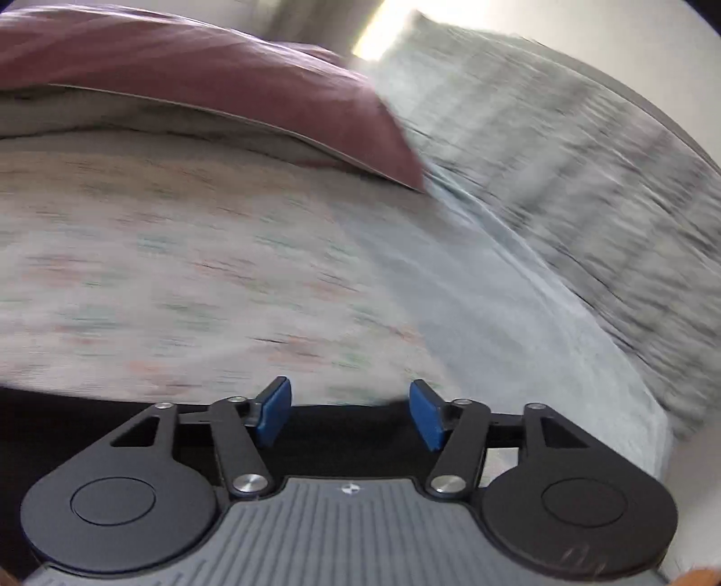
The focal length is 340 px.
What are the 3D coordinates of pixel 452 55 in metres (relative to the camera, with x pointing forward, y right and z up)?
(0.892, 0.336, 0.864)

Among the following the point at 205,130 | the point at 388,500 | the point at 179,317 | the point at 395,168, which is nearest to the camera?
the point at 388,500

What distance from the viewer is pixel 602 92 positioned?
54.6 cm

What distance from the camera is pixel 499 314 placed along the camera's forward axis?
1.618ft

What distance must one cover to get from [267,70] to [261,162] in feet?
0.52

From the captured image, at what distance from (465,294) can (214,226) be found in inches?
14.14

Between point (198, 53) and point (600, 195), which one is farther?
point (600, 195)

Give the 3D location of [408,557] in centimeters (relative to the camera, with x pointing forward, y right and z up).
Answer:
(4.1, 0.8, -3.9)

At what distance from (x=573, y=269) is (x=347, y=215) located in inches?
19.35

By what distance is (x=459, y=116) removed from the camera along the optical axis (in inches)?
34.07

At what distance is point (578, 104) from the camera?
1.939ft

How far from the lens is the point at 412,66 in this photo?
1029 mm

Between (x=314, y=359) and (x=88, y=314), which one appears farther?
(x=314, y=359)

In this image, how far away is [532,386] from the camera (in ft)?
1.30

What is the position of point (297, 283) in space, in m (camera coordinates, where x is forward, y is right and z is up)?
(0.330, -0.057, 0.022)

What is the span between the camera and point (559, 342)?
524 millimetres

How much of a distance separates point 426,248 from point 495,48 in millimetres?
827

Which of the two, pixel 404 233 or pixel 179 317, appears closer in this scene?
pixel 179 317

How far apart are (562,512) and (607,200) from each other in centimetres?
74.9

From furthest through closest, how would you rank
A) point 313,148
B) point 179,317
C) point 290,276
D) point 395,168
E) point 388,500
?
point 395,168, point 313,148, point 290,276, point 179,317, point 388,500

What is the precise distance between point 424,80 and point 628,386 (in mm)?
1113

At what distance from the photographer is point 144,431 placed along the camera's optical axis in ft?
0.25

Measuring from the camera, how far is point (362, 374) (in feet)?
0.94
